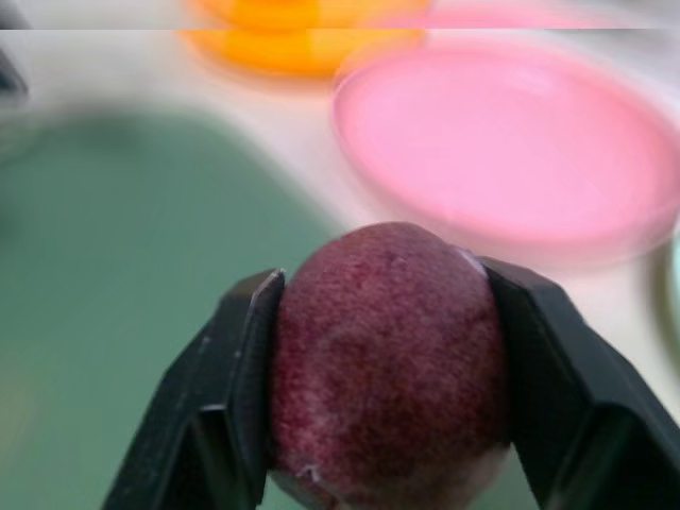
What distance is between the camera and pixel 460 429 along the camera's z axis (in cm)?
6.6

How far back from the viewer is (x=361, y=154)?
9.11 inches

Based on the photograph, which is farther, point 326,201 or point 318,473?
point 326,201

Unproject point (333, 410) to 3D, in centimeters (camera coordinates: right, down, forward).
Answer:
(0.0, 2.4, 6.5)

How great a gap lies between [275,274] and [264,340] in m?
0.02

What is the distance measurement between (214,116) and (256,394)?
0.23 meters

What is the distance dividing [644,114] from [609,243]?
11.9 centimetres

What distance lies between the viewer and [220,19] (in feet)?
1.08

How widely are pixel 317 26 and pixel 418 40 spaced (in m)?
0.08

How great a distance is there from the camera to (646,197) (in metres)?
0.21

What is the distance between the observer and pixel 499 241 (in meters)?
0.20

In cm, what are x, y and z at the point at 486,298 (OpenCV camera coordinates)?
(2.9, 0.8, 7.9)

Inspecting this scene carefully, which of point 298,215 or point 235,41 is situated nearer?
point 298,215

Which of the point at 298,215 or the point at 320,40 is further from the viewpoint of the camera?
the point at 320,40

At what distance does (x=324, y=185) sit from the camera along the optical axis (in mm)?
222

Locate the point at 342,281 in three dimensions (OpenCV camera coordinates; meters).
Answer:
(0.001, 0.005, 0.076)

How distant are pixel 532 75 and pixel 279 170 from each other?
20.1cm

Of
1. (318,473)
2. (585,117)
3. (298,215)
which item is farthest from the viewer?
(585,117)

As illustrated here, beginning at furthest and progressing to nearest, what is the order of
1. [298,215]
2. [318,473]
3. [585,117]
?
[585,117] → [298,215] → [318,473]

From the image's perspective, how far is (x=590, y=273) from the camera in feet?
0.61

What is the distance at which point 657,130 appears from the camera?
248 mm

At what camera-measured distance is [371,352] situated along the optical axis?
0.07 metres

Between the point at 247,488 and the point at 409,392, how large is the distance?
0.03 meters
